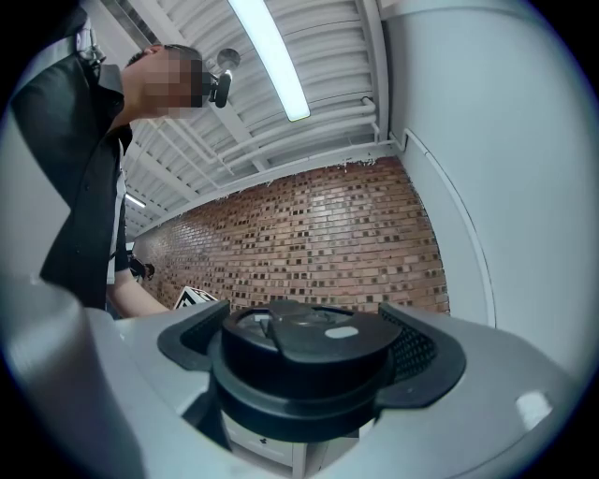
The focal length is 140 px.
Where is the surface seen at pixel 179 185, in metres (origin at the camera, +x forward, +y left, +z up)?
(2.157, 2.389, 0.947)

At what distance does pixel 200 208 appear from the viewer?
2124 millimetres

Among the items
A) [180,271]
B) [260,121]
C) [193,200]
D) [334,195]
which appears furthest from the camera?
[193,200]

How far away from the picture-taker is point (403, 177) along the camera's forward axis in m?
1.129

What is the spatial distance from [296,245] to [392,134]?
1.568 metres

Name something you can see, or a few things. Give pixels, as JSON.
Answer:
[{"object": "black lid", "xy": [303, 351]}]

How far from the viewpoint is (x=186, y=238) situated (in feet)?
6.286

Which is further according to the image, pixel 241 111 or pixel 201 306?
pixel 241 111

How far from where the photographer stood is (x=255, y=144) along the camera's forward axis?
160.9 cm

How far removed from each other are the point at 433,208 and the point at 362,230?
1.907 ft

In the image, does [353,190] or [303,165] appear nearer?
[353,190]

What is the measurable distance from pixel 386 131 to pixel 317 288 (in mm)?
1766

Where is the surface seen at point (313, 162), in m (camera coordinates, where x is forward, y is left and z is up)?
(1.529, -0.123, 0.833)

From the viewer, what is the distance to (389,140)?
117.2 centimetres

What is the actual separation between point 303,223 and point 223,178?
1848 millimetres

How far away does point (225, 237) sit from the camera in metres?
1.573

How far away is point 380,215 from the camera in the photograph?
1.064 meters

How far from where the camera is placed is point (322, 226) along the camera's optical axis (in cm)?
119.9
